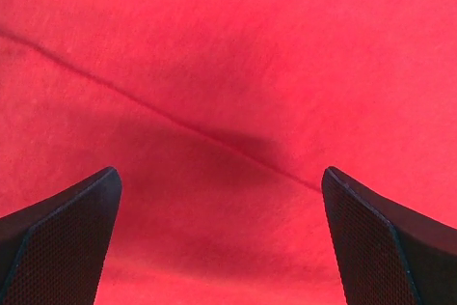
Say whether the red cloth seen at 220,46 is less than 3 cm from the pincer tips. No
